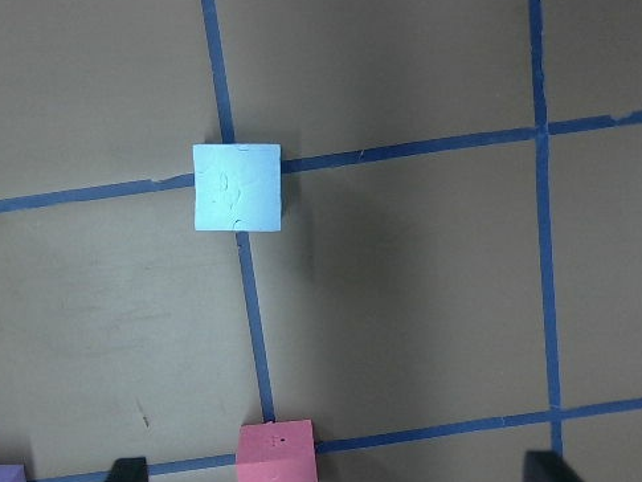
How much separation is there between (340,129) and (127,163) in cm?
16.5

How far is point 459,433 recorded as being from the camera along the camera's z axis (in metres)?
0.521

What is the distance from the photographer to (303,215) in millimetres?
479

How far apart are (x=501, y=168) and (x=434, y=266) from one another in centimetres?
9.1

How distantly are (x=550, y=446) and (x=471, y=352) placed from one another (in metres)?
0.110

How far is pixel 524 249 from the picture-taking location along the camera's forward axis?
1.632ft

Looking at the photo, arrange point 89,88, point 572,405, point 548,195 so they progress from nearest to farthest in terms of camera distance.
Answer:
point 89,88 < point 548,195 < point 572,405

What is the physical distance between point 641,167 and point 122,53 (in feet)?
1.332

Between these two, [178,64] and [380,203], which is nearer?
[178,64]

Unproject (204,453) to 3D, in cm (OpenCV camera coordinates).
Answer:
(-9.7, 17.8, 50.7)

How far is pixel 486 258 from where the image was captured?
0.496 metres

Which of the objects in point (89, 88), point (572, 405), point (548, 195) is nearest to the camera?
point (89, 88)

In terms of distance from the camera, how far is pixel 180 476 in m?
0.509

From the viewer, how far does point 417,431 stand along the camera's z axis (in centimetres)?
51.8

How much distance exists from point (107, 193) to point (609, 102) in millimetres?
390

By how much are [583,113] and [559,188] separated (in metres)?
0.059

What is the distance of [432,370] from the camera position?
1.671ft

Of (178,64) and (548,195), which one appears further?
(548,195)

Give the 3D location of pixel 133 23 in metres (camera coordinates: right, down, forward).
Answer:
(-0.138, -0.160, 0.445)

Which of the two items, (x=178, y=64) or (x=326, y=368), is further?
(x=326, y=368)

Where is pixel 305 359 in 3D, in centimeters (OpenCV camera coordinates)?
(-1.3, 9.7, 50.0)

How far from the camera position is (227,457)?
1.672ft

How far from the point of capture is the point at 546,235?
0.496 metres
